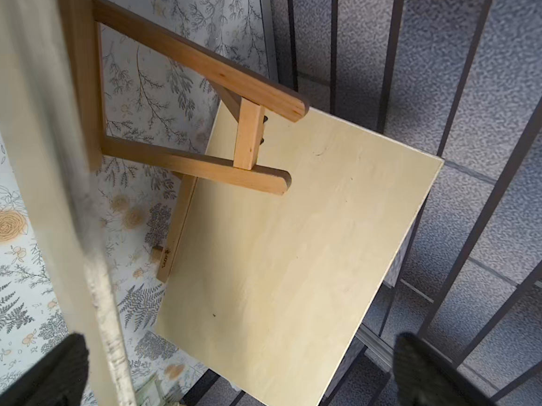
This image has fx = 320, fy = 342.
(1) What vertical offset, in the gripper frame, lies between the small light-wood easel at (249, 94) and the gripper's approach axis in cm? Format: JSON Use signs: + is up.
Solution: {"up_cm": 2.1}
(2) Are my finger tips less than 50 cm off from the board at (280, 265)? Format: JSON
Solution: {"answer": true}
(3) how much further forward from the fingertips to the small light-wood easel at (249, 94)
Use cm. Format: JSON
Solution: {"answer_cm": 19.5}
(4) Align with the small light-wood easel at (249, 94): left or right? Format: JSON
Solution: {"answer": "right"}
